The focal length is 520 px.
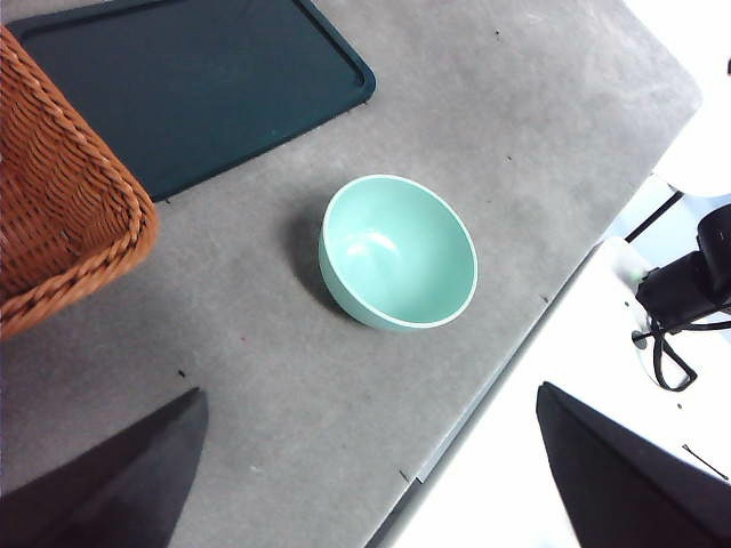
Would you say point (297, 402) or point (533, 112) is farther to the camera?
point (533, 112)

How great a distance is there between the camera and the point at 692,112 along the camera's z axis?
0.79 m

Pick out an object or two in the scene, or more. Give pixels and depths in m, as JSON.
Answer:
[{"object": "teal bowl", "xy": [396, 250], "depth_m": 0.422}, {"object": "black tray", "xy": [195, 81], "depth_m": 0.410}]

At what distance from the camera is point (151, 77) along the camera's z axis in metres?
0.39

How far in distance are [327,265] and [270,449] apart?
0.12 meters

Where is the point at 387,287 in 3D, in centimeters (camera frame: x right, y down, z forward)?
(1.1, 1.0, 40.8)

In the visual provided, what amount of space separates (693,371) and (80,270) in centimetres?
54.4

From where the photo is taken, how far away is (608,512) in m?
0.09

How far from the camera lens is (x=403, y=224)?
16.35 inches

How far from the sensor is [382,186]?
39.0 cm

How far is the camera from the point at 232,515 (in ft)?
0.97

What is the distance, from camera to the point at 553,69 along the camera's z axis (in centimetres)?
66.3

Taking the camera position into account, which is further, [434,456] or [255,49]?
[255,49]

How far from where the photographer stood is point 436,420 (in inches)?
14.89

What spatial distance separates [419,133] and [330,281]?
224mm

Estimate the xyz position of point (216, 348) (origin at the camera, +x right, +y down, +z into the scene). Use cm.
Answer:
(-10.1, 4.7, 33.3)

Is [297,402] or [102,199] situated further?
[297,402]

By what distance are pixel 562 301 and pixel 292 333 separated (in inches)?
10.55
